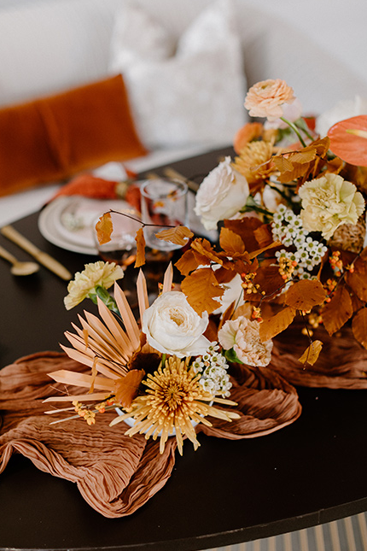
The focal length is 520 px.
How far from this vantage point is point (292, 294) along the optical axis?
0.63 metres

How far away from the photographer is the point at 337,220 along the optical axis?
66 cm

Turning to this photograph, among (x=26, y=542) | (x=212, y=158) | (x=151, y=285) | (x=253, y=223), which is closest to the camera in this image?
(x=26, y=542)

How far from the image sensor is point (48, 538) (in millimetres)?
584

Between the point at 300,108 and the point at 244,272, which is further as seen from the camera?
the point at 300,108

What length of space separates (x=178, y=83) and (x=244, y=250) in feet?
5.02

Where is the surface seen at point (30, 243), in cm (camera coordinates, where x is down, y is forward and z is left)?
(-7, 113, 33)

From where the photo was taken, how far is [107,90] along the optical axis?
6.56 ft

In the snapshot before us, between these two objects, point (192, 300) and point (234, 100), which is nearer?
point (192, 300)

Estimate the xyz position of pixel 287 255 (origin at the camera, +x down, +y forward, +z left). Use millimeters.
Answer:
(-25, 679, -135)

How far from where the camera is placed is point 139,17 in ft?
6.96

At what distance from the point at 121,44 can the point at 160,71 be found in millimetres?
236

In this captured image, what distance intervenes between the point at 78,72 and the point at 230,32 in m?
0.64

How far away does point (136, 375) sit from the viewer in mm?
616

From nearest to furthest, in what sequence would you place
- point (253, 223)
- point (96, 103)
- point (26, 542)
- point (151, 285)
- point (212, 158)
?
point (26, 542), point (253, 223), point (151, 285), point (212, 158), point (96, 103)

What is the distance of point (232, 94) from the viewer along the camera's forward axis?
209 centimetres

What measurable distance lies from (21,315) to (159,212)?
12.5 inches

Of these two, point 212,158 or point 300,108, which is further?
point 212,158

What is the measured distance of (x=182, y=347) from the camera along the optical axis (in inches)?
23.1

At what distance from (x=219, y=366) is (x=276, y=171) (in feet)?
1.07

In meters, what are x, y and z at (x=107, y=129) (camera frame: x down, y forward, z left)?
(-0.55, 1.99, 0.29)

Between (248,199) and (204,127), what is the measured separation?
4.48 ft

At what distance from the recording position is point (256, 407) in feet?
2.39
